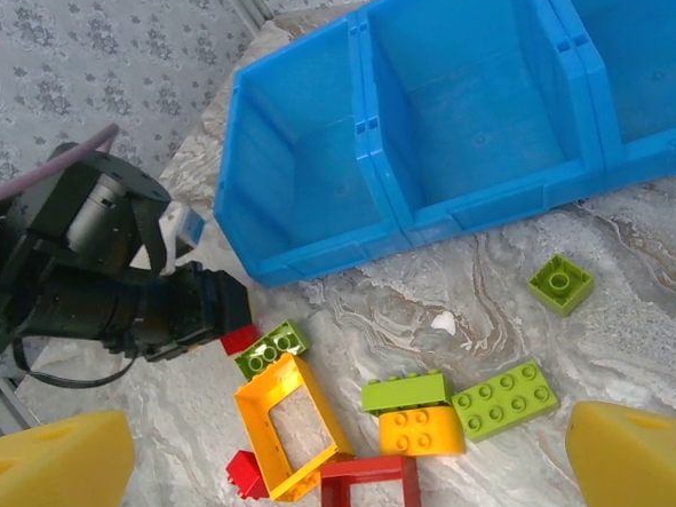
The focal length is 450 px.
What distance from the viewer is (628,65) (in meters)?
0.393

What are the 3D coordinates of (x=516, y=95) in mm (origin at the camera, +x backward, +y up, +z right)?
(-438, 156, 176)

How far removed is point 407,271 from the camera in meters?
0.406

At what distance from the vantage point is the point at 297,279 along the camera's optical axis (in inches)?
16.69

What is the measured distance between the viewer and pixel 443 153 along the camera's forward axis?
446mm

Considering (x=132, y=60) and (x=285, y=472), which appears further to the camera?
(x=132, y=60)

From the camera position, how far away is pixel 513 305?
0.346 meters

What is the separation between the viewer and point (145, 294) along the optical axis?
33.0 cm

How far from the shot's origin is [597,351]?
0.303 metres

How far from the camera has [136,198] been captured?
0.279 meters

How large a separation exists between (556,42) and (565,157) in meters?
0.107

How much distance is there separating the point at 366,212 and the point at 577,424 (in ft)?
1.230

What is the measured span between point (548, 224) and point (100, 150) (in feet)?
1.141

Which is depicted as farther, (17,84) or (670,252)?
(17,84)

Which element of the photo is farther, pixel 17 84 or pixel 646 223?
pixel 17 84

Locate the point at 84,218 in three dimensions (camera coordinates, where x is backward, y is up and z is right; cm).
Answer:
(-26.7, 2.1, -15.2)

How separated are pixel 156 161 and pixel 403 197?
1.786 ft

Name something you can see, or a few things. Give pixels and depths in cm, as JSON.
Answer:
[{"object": "small green square", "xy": [561, 283], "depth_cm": 32.3}, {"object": "green brick", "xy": [271, 348], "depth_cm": 40.6}, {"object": "green plate", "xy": [503, 399], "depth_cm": 29.9}]
